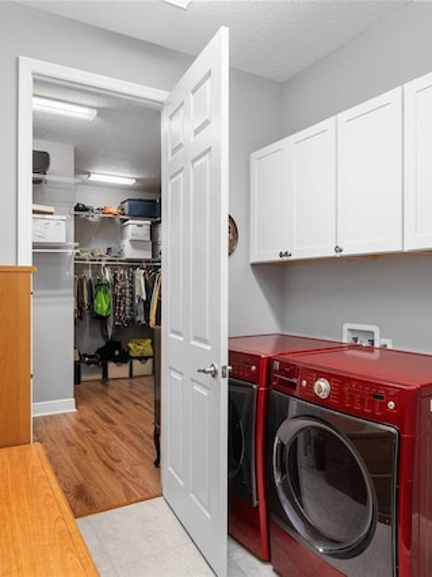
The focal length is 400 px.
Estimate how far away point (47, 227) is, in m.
3.863
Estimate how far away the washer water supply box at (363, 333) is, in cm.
233.4
